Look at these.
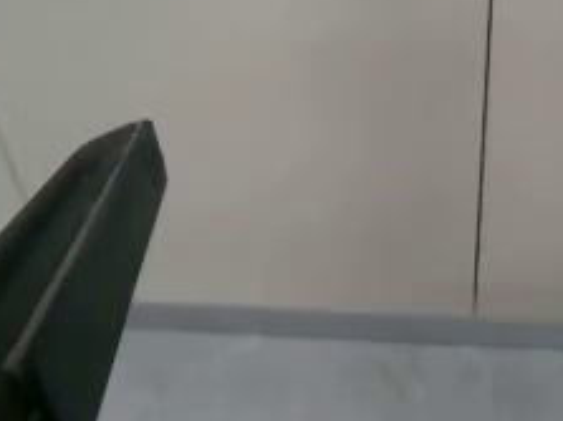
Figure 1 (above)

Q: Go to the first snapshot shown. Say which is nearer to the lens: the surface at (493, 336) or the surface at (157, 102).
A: Looks like the surface at (157, 102).
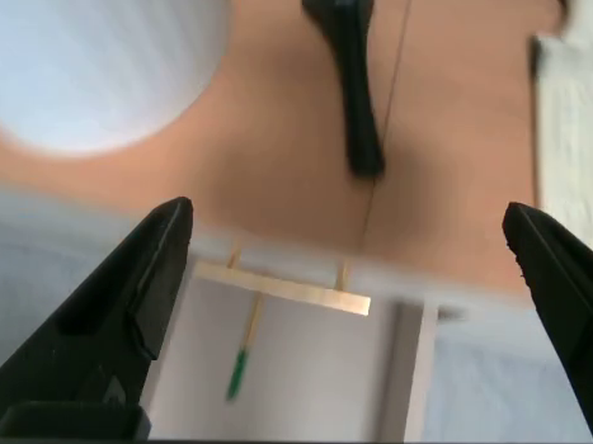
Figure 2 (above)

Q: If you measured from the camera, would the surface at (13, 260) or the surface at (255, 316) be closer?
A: Should be the surface at (255, 316).
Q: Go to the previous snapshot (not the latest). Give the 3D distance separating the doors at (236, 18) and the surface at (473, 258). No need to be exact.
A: Around 11 in.
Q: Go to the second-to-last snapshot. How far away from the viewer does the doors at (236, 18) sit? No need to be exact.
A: Approximately 22 in.
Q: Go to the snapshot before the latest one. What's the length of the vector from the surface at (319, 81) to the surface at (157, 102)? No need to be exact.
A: That's roughly 5 in.
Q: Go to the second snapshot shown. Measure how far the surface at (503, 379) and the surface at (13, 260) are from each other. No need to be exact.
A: Straight line: 44 in.
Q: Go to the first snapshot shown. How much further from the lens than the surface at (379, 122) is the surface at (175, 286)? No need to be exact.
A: Just about 7 in.
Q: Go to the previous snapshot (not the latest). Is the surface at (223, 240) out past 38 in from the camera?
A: no
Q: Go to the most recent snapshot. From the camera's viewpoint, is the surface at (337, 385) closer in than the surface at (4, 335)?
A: yes
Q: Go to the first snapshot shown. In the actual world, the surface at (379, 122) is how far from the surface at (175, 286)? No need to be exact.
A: Around 11 in, point to point.
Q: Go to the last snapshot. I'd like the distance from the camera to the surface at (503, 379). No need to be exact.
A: The surface at (503, 379) sits about 33 in away.
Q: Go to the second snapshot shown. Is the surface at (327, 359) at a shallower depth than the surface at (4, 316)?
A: yes
